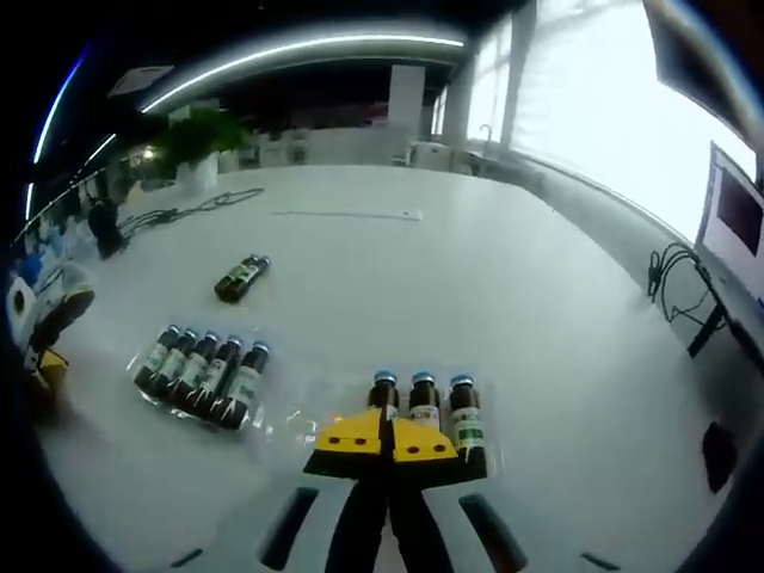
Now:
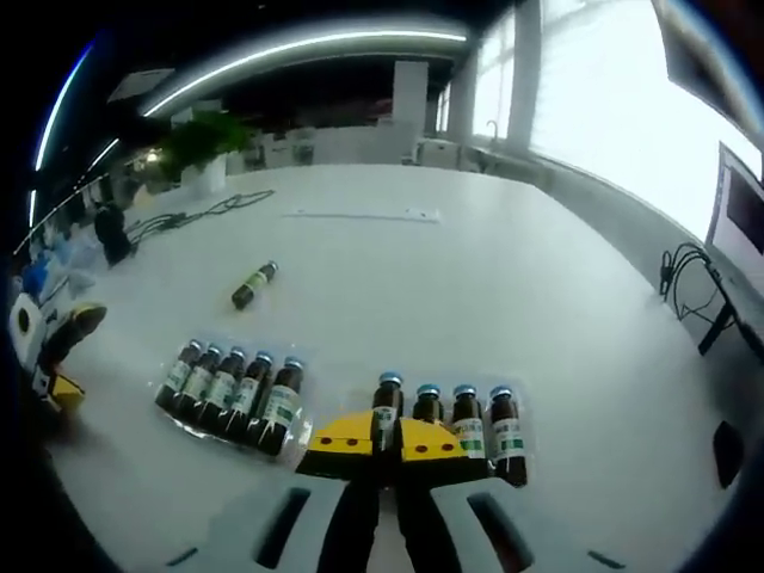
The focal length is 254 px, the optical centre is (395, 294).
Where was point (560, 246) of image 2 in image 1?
[544, 245]
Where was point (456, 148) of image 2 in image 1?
[449, 151]
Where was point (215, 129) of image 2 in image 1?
[210, 128]
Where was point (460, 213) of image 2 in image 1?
[443, 211]
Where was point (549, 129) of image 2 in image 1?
[541, 131]
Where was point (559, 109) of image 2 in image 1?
[552, 113]
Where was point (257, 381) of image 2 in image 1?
[225, 362]
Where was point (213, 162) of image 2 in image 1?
[205, 161]
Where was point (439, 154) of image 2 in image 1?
[432, 157]
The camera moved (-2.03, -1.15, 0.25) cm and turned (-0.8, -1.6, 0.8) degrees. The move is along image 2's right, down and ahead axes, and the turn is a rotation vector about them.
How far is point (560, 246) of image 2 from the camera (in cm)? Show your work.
Same point in image 1: (544, 245)
Lens distortion: too large to triangulate
Depth ≈ 38.6 cm
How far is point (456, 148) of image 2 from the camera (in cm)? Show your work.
Same point in image 1: (449, 151)
Lens distortion: too large to triangulate
Depth ≈ 230.2 cm
